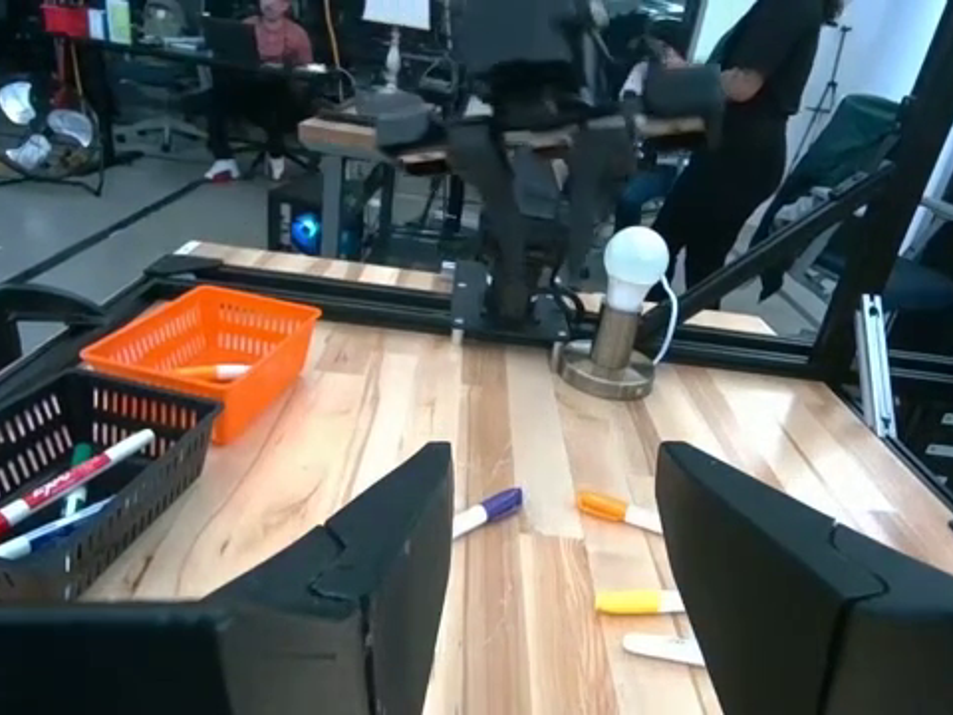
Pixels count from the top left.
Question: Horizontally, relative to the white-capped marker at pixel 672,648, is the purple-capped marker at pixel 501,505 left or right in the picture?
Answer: left

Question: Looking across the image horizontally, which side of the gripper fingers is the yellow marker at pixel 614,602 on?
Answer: right

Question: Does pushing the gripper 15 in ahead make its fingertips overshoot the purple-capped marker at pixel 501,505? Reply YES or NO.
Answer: YES

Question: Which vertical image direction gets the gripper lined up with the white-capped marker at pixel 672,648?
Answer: down

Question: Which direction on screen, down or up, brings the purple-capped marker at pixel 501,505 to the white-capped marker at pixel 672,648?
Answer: down

